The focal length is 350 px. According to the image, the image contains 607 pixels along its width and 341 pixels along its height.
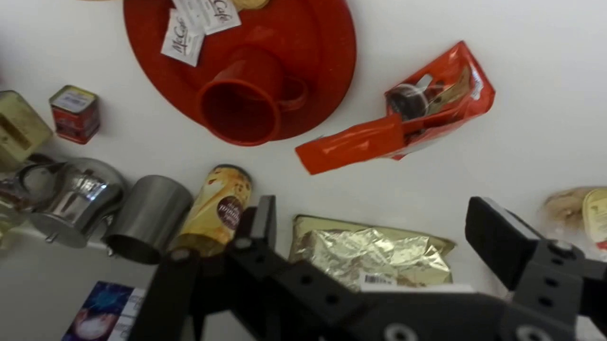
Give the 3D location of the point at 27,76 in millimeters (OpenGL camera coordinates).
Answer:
(-401, 138, -507)

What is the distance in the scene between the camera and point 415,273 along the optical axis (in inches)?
22.24

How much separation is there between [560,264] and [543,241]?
0.01 meters

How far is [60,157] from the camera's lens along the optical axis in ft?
2.06

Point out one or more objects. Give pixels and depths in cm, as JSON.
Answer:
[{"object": "red mug", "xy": [242, 99], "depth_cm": 44.5}]

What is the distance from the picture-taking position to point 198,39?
40.9 cm

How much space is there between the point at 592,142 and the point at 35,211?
0.79 meters

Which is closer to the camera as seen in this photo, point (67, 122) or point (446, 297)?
point (446, 297)

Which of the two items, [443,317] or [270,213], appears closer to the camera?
[443,317]

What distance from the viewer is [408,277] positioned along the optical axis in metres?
0.56

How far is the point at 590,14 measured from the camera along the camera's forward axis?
0.33m

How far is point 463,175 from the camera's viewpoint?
499mm

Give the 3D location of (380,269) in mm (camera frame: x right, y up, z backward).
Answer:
(126, -163, -571)

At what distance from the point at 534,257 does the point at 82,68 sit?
0.55m

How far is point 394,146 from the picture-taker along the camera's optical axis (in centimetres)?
27.4

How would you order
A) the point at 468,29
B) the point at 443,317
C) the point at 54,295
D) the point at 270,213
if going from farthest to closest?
1. the point at 54,295
2. the point at 468,29
3. the point at 270,213
4. the point at 443,317

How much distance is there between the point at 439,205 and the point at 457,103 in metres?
0.25

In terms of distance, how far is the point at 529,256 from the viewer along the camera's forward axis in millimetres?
121
